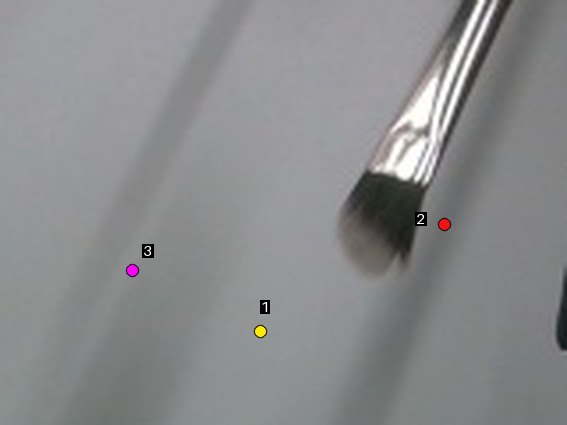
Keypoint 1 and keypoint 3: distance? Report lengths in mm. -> 33
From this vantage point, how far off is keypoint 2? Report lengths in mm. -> 197
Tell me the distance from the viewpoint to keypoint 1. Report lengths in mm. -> 180
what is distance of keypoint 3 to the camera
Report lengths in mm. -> 179
